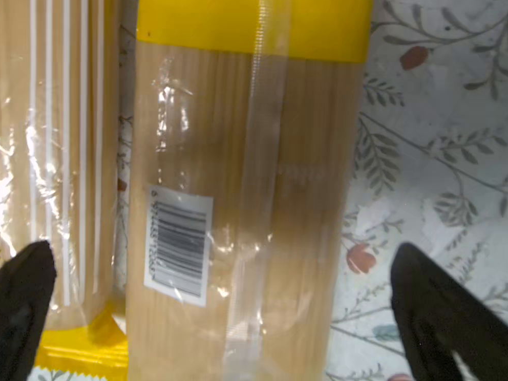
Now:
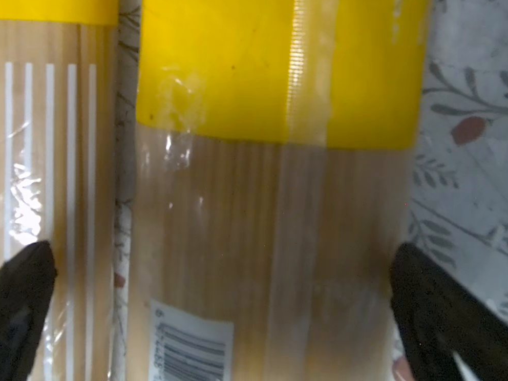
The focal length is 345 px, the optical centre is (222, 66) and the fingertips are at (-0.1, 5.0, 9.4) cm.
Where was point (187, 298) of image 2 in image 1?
[177, 178]
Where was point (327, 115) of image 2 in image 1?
[289, 31]
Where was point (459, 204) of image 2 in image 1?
[404, 120]
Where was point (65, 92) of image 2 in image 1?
[79, 12]
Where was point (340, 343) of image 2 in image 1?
[299, 215]
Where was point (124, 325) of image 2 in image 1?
[125, 220]
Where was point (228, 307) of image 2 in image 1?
[209, 184]
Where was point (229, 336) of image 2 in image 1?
[209, 207]
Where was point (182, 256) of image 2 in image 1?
[173, 144]
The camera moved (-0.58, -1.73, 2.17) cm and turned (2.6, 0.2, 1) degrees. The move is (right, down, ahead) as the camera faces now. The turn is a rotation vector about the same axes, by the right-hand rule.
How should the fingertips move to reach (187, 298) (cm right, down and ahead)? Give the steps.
Match in image 1: (177, 178)
Lens distortion: small
Corrected for the turn = (177, 178) rotated by (-2.6, -0.2, -1) degrees = (177, 196)
Disparity in y = 196 - 298 = -102 px
Pixels from centre = 196 - 66 = 130 px
Depth = (focal length * move down - pixels from centre * move ahead) / disparity = (345 * (-1.73) - 130 * 2.17) / (-102) = (-596.85 - 282.1) / (-102) = -878.95 / (-102) = 8.6 cm
Right of the camera: about -0.9 cm
Down from the camera: about 5.4 cm
Offset = (right, down, depth) - fingertips = (-0.9, 5.4, 8.6) - (-0.1, 5.0, 9.4) = (-0.8, 0.4, -0.8) cm
Would closing now pinch that exact spot? yes
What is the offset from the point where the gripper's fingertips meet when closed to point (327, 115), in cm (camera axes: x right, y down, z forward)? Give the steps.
Match in image 1: (289, 31)
Lens distortion: small
Corrected for the turn = (289, 31) rotated by (-2.6, -0.2, -1) degrees = (287, 46)
Disparity in y = 46 - 115 = -69 px
Pixels from centre = 46 - 66 = -20 px
Depth = (focal length * move down - pixels from centre * move ahead) / disparity = (345 * (-1.73) - (-20) * 2.17) / (-69) = (-596.85 - (-43.4)) / (-69) = -553.45 / (-69) = 8.0 cm
Right of the camera = (x - centre x) * depth / focal length = (327 - 222) * 8.0 / 345 = 2.4 cm
Down from the camera = (y - centre y) * depth / focal length = (115 - 66) * 8.0 / 345 = 1.1 cm
Offset = (right, down, depth) - fingertips = (2.4, 1.1, 8.0) - (-0.1, 5.0, 9.4) = (2.5, -3.9, -1.4) cm
Would closing now pinch that exact spot? no
